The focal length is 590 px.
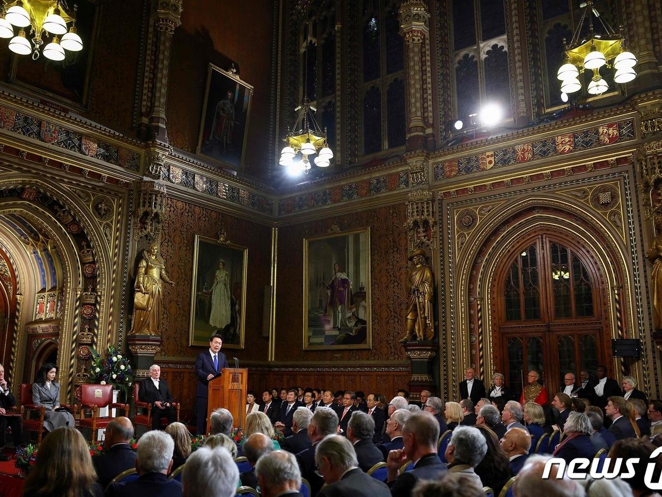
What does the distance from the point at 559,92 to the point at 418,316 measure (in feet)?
17.8

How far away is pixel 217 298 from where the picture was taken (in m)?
13.9

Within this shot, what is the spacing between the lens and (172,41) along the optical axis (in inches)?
541

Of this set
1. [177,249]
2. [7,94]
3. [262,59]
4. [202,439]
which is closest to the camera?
[202,439]

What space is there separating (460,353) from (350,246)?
370 cm

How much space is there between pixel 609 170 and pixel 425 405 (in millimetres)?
5888

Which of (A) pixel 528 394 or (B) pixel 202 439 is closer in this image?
(B) pixel 202 439

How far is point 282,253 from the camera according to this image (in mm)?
15519

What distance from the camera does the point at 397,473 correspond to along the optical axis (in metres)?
4.59

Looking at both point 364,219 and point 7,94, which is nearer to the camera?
point 7,94

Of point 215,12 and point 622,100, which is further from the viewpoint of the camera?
point 215,12

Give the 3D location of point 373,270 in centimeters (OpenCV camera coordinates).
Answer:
(97, 50, 1367)

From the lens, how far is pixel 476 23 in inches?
543

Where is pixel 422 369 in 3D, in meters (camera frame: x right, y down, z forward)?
(1.86, 2.46, 12.10)

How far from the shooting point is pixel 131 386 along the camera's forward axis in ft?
37.4

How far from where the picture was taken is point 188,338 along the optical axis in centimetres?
1311

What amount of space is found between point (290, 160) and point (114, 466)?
27.1 ft

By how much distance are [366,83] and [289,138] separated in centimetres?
431

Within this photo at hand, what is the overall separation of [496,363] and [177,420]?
645 centimetres

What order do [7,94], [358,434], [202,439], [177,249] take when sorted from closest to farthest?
[358,434], [202,439], [7,94], [177,249]

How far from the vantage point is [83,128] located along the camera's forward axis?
11.7 metres

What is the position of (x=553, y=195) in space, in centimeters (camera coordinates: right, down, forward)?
(431, -103, 1155)

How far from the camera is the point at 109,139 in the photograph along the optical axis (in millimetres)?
12112
